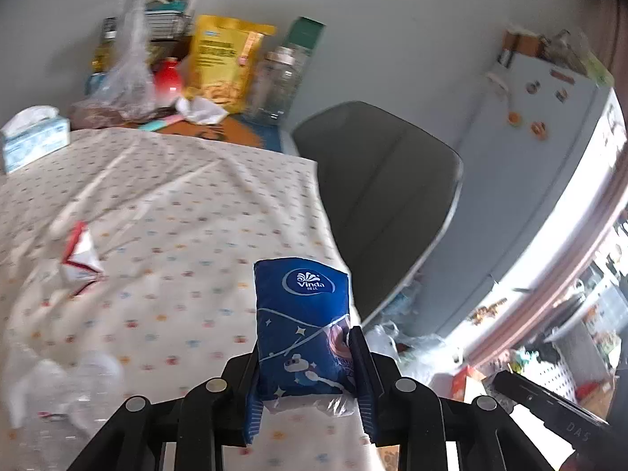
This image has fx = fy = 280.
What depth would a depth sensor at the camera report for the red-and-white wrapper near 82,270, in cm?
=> 18.4 cm.
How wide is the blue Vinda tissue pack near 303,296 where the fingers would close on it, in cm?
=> 3.3 cm.
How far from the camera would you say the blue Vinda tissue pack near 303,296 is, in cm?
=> 10.4 cm.
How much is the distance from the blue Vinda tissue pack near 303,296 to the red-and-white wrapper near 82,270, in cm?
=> 21.6 cm.
